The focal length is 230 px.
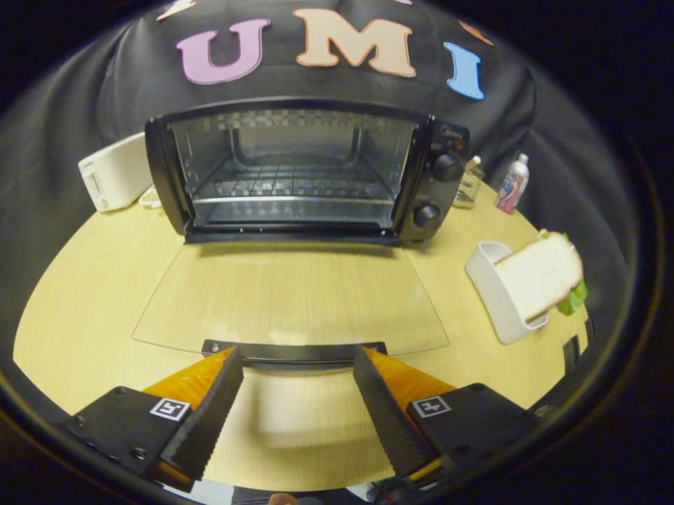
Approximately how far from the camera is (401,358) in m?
0.189

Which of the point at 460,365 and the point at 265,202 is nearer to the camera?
the point at 460,365

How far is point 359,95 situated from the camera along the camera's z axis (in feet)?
1.622

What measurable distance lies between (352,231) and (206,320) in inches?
7.77

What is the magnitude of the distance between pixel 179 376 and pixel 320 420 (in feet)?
0.389

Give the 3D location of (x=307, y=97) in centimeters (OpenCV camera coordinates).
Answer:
(-1.8, -15.1, 15.1)

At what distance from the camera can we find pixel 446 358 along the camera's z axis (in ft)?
0.634

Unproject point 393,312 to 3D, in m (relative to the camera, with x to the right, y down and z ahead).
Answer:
(0.060, 0.070, 0.227)

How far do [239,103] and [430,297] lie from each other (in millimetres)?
297

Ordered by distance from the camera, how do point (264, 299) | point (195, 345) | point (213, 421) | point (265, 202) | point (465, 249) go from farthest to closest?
point (465, 249), point (265, 202), point (264, 299), point (195, 345), point (213, 421)

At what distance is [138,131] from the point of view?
1.379 ft

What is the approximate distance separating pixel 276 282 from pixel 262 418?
0.155 m

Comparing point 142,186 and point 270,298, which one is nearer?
point 270,298

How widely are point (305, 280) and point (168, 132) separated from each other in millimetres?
230

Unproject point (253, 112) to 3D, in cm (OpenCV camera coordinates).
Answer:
(-6.6, -14.2, 15.5)

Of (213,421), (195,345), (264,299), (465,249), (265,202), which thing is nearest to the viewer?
(213,421)

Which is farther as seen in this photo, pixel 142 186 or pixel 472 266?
pixel 142 186

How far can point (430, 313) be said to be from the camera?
0.766ft

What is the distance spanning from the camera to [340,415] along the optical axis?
14.0 centimetres

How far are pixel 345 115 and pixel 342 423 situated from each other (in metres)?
0.300

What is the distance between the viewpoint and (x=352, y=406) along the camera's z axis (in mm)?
147

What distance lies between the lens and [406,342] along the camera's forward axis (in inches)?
7.95

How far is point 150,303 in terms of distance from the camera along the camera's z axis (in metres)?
0.180
